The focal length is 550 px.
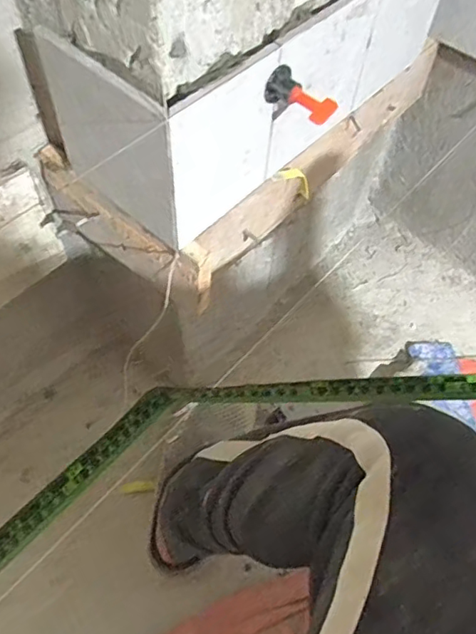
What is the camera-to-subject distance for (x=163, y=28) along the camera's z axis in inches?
14.48

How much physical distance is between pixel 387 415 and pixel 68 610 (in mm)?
619

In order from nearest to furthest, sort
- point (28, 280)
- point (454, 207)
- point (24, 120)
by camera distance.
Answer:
1. point (24, 120)
2. point (28, 280)
3. point (454, 207)

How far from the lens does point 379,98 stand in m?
0.672

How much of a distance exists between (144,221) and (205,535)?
0.328m

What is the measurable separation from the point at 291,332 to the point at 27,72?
1.828 ft

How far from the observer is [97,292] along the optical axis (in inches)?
31.28

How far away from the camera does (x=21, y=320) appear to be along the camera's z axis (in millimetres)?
765

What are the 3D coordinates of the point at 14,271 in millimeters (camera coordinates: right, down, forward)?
(-255, -53, 630)

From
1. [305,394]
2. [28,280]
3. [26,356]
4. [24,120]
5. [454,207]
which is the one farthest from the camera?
[454,207]

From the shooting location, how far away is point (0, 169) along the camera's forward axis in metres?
0.548

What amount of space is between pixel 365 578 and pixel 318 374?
0.584 m

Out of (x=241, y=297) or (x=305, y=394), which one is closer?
(x=305, y=394)

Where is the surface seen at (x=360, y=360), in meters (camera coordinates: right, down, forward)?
(0.200, 0.071, 0.894)

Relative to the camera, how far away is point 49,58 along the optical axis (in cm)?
44.0

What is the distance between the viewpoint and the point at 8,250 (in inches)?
23.72

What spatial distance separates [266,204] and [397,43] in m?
0.241

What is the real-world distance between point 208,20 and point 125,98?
8.2 cm

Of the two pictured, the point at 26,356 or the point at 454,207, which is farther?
the point at 454,207

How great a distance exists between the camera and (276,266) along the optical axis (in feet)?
2.710

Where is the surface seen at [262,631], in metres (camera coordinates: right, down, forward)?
(0.031, 0.390, 0.691)

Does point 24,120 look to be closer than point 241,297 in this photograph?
Yes

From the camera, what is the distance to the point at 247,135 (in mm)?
487
